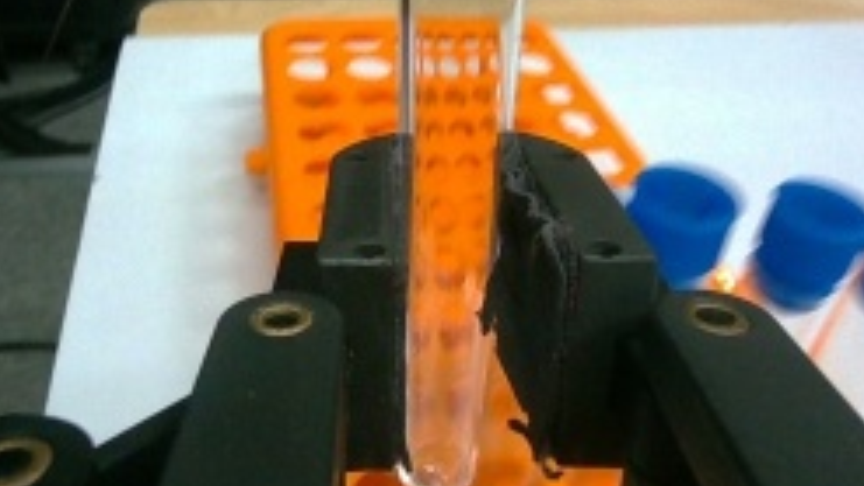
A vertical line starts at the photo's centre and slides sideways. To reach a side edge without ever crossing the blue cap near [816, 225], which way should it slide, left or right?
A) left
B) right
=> A) left
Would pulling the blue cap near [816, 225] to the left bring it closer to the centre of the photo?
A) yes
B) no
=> A) yes
